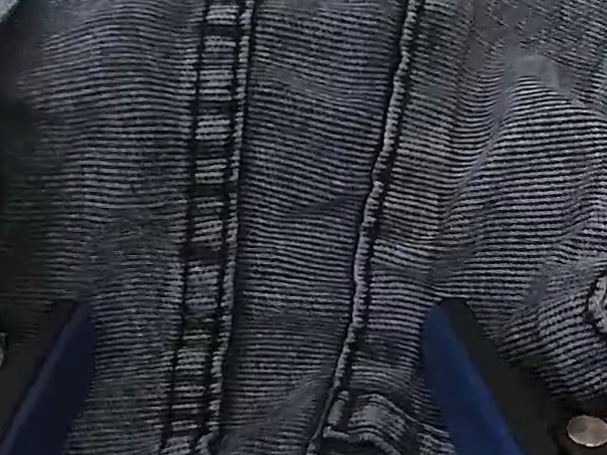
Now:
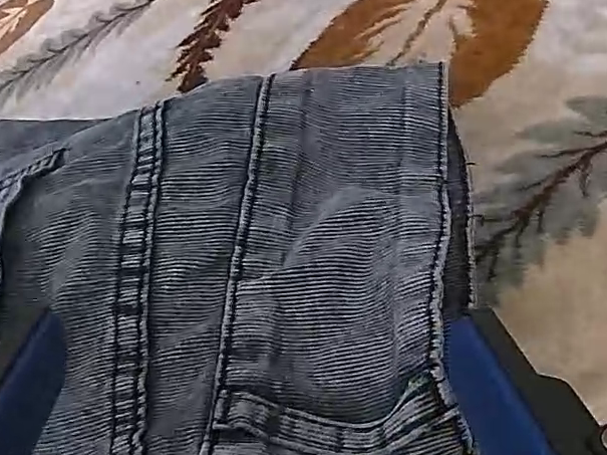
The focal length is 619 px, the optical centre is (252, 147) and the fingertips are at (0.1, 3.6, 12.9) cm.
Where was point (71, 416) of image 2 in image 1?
[101, 393]
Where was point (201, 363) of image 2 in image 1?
[313, 343]
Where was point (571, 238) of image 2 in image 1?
out of view
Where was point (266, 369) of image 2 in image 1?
[408, 363]
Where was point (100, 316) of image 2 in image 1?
[161, 257]
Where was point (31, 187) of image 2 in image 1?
out of view
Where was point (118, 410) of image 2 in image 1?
[178, 398]
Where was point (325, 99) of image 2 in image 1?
out of view
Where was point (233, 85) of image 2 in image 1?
out of view
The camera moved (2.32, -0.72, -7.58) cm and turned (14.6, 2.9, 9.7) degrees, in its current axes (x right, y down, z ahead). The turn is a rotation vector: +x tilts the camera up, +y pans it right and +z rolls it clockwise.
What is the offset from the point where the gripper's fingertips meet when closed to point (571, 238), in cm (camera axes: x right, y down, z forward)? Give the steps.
In image 1: out of view, so can't triangulate
Estimated depth ≈ 19.2 cm
Right of the camera ≈ 11.0 cm
Down from the camera ≈ 3.2 cm
From the fingertips = (right, down, depth) - fingertips = (11.0, 3.2, 19.2) - (0.1, 3.6, 12.9) = (10.9, -0.4, 6.3) cm
Would closing now pinch that exact spot? no
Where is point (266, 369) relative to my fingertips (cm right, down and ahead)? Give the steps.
In image 1: (408, 363)
Lens distortion: large, but it has little effect on this depth
With the camera's turn undone = (408, 363) rotated by (-14.6, -2.9, -9.7) degrees = (445, 524)
Parallax in x = 445 - 266 = 179 px
Pixels from centre = 445 - 252 = 193 px
Depth = (focal length · move right - pixels from centre · move ahead) / parallax = (619 · 2.32 - 193 · (-7.58)) / 179 = (1436.08 - (-1462.94)) / 179 = 2899.02 / 179 = 16.2 cm
Right of the camera ≈ 0.4 cm
Down from the camera ≈ 6.1 cm
From the fingertips = (right, down, depth) - fingertips = (0.4, 6.1, 16.2) - (0.1, 3.6, 12.9) = (0.3, 2.5, 3.3) cm
Would closing now pinch that exact spot? no
